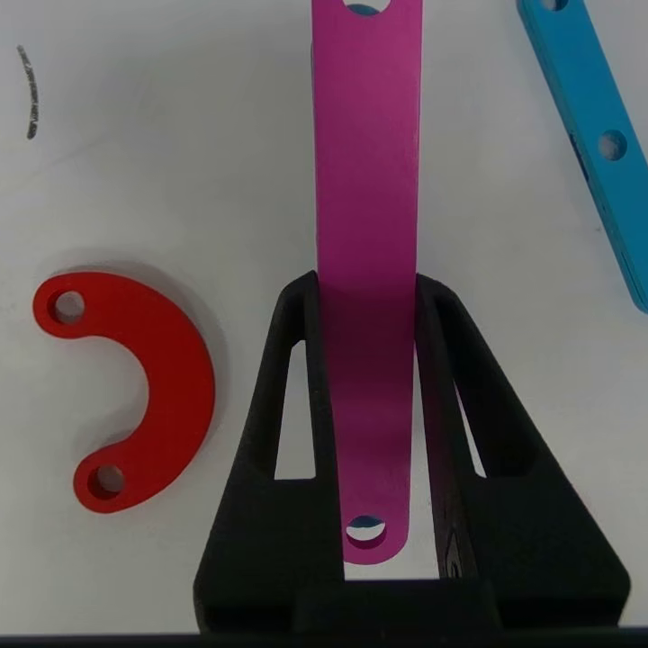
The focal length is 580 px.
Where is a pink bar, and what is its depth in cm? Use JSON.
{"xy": [365, 46], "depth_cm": 11.0}
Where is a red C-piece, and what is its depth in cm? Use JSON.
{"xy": [130, 316], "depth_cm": 16.6}
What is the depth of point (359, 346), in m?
0.125
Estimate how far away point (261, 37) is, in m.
0.180
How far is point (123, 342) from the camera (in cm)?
16.6
